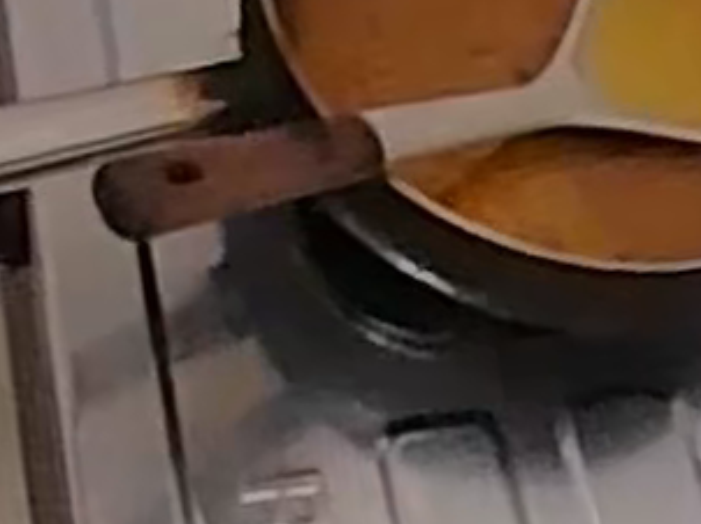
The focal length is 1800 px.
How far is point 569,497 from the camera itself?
2.268 ft

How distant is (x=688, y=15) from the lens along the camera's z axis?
0.733 metres

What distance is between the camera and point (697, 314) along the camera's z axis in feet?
2.367

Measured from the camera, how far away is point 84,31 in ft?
2.600

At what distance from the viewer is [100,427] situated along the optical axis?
2.639ft

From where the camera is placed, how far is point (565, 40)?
0.708 m

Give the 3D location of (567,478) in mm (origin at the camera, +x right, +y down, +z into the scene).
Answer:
(81, 81, 695)

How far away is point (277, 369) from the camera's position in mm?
802

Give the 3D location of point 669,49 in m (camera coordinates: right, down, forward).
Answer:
(0.125, -0.084, 0.719)

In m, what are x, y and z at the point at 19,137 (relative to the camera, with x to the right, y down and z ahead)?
(-0.108, -0.040, 0.580)

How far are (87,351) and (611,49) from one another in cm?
27.3

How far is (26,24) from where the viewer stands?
31.07 inches

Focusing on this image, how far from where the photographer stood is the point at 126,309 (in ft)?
2.652

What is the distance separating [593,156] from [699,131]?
0.042 metres
